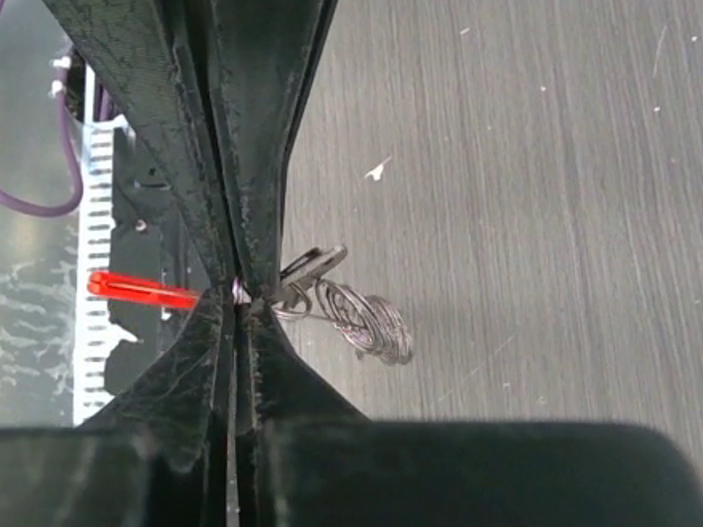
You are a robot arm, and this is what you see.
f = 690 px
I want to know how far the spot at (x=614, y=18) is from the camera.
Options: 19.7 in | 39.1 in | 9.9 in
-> 19.7 in
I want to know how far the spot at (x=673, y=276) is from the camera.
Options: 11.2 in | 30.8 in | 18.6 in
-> 18.6 in
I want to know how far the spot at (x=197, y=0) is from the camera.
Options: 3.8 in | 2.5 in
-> 3.8 in
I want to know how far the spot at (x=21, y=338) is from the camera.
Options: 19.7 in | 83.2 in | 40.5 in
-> 19.7 in
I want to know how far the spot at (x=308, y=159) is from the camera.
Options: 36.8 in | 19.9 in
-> 19.9 in
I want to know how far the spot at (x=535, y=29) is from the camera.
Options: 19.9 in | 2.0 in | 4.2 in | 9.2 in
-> 19.9 in
